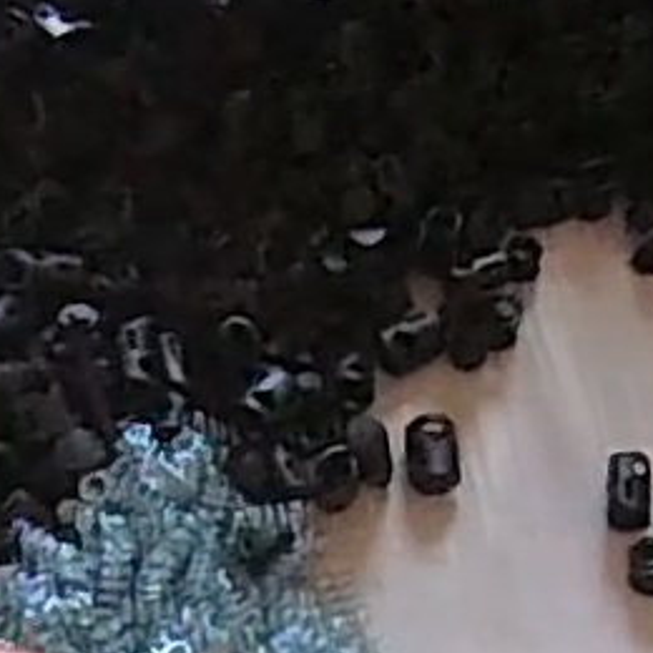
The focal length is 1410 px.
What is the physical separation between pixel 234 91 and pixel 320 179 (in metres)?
0.035

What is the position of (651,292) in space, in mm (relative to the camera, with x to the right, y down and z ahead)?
(98, -10, 425)

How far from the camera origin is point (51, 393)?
34.3 centimetres

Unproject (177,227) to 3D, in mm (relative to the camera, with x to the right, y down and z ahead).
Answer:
(-42, -28, 391)

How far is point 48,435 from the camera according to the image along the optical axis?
34.1cm

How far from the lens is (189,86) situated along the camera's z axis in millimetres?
392

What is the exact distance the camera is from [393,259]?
407 mm

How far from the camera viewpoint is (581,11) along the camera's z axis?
17.35 inches

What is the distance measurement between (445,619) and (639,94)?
0.601 feet

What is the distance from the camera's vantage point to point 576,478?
382 mm

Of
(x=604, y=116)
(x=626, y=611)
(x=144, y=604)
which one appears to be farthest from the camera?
(x=604, y=116)

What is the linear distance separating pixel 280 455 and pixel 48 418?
62mm

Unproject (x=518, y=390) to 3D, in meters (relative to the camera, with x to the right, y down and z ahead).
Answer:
(0.054, 0.018, 0.398)

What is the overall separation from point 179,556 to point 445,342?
10.8 cm

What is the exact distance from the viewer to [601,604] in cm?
36.0

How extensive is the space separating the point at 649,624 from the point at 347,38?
0.614ft

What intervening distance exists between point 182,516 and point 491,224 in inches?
5.61

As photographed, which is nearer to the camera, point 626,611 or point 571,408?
point 626,611

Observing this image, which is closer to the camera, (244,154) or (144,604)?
(144,604)

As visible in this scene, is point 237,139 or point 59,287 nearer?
point 59,287

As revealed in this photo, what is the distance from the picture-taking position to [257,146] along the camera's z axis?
403 mm

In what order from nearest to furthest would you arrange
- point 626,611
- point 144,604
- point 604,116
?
point 144,604
point 626,611
point 604,116

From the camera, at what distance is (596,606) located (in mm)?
360
